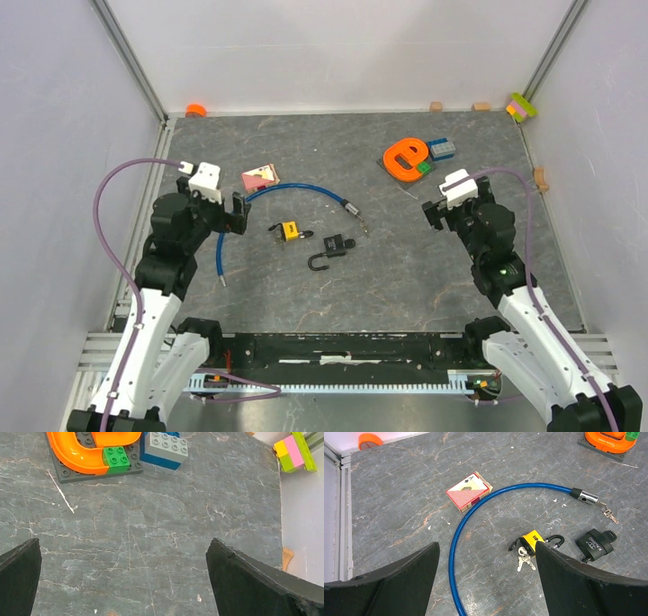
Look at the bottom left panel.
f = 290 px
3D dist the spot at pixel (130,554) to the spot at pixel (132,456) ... 5.8 in.
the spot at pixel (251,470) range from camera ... 22.1 in.
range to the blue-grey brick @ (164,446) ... 16.5 in.
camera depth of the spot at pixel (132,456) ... 16.5 in.
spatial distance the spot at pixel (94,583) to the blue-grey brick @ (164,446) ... 8.7 in.
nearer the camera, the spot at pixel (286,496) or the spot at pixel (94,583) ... The spot at pixel (94,583).
